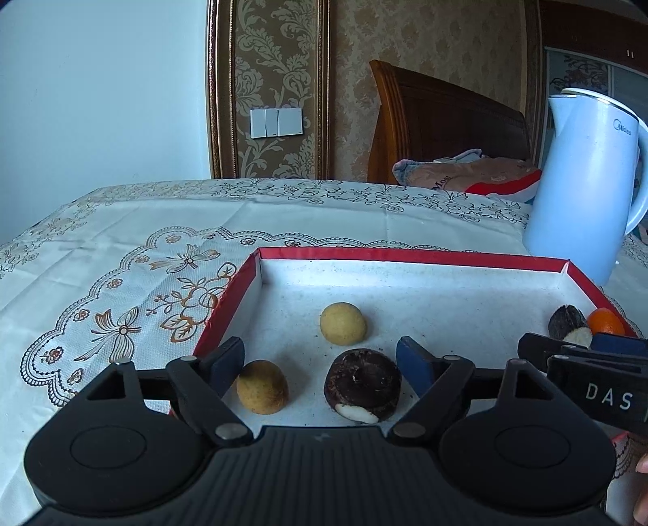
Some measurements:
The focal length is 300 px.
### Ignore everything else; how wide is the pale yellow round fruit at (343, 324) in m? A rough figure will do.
0.03 metres.

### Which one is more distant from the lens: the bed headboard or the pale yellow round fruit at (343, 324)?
The bed headboard.

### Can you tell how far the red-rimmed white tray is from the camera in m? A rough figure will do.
0.23 metres.

